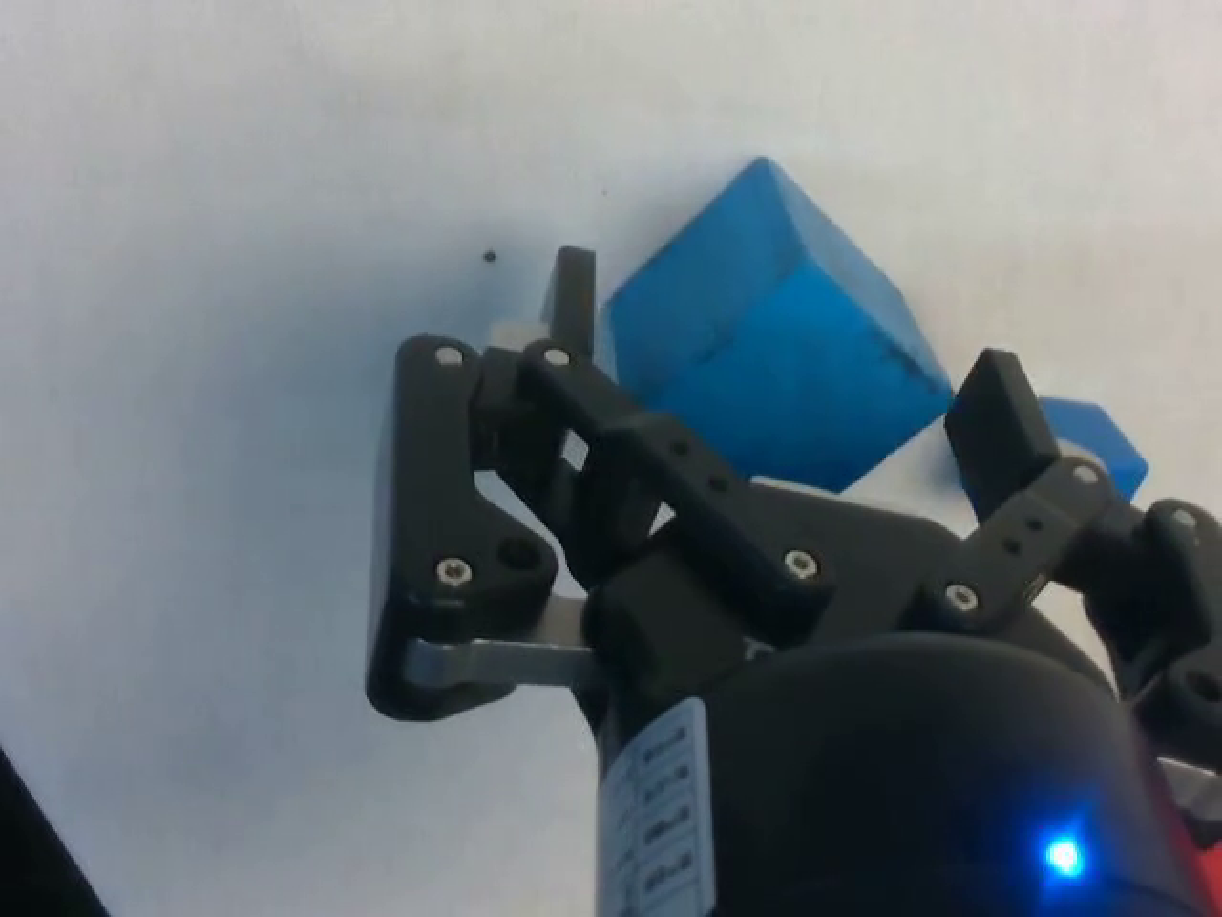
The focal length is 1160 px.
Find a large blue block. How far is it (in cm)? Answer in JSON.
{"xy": [760, 333], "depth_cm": 22.2}
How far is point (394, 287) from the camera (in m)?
0.270
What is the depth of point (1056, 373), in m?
0.298
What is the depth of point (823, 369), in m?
0.227
